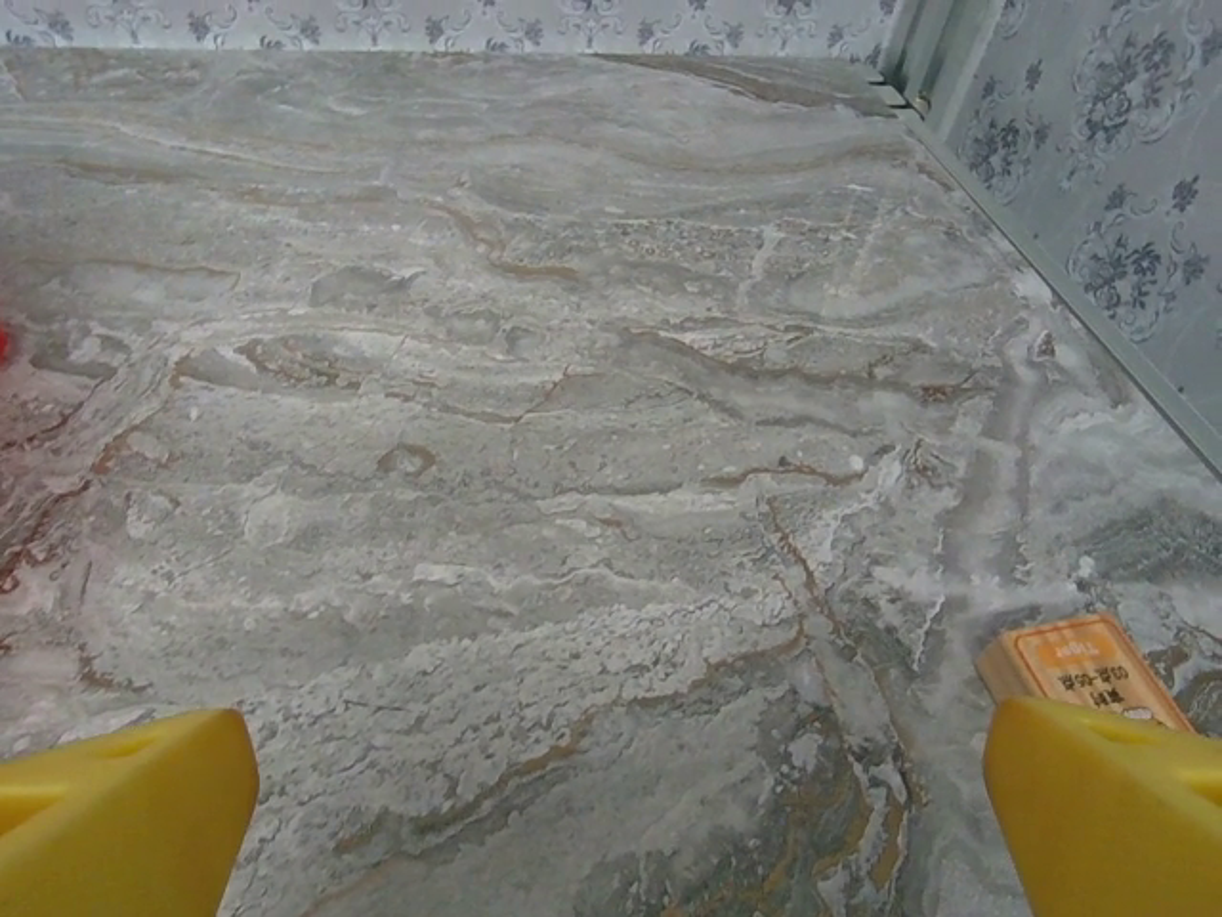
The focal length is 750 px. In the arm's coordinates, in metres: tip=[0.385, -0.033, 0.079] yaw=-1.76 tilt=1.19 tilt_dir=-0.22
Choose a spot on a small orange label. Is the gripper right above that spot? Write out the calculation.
Small orange label: at (1085, 669)
Going straight down, the gripper lands at: (597, 873)
Offset right in the picture ≈ 0.103 m
Offset up in the picture ≈ 0.037 m
Picture right, in the arm's axes = (cos(yaw), sin(yaw)) = (cos(-1.76), sin(-1.76)) = (-0.188, -0.982)
Picture up, in the arm's axes = (-sin(yaw), cos(yaw)) = (0.982, -0.188)
Move = offset right × picture right + offset up × picture up = 0.103 × (-0.188, -0.982) + 0.037 × (0.982, -0.188) = (0.017, -0.108) m
Goal = tip + move = (0.385, -0.033) + (0.017, -0.108) = (0.402, -0.141) m
Distance to move = √(0.017² + (-0.108)²) = 0.109 m
Lined up (within 0.02 m)? 0.109 ≥ 0.02, so no
